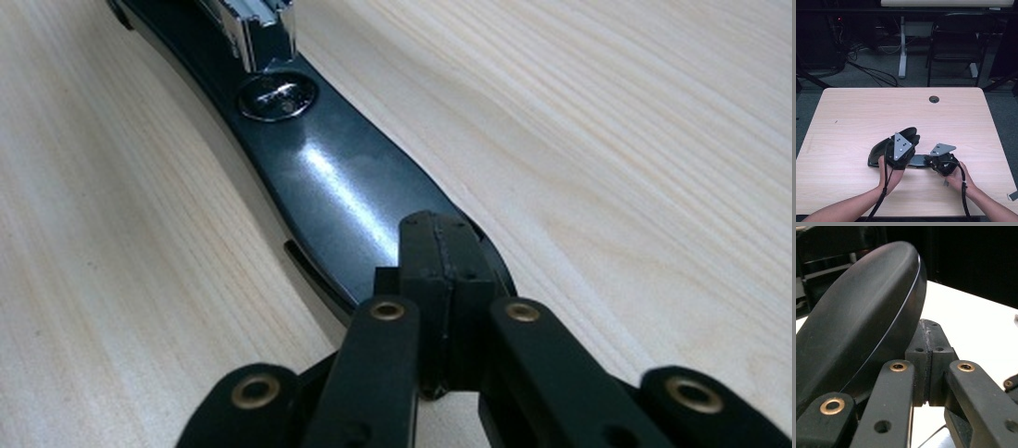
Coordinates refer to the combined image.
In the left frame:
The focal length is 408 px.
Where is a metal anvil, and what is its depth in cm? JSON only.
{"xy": [276, 99], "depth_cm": 14.5}
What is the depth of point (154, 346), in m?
0.11
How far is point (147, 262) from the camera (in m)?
0.12
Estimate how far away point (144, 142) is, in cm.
14.4
